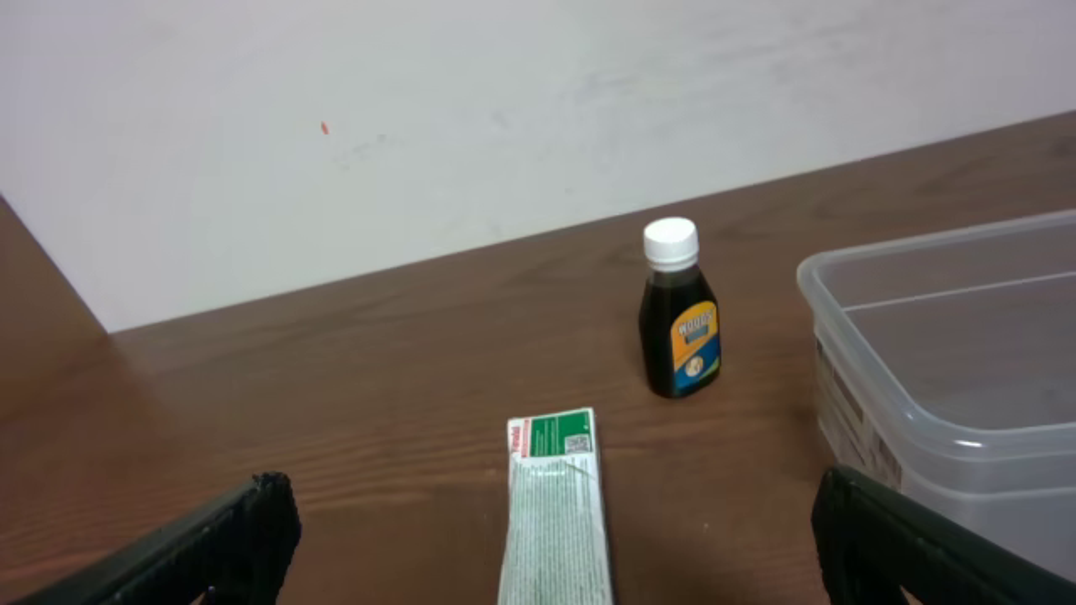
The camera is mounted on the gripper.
Question: If the container at (944,308) marks the destination, how far should the small dark bottle at (678,313) travel left/right, up/down and forward/back as the camera sees it?
[A] 0.129 meters left, 0.003 meters up and 0.038 meters back [B] 0.129 meters right, 0.003 meters up and 0.038 meters back
Answer: B

Question: Is the small dark bottle narrow enough relative to a 0.02 meters gripper opening?
[A] Yes [B] No
Answer: B

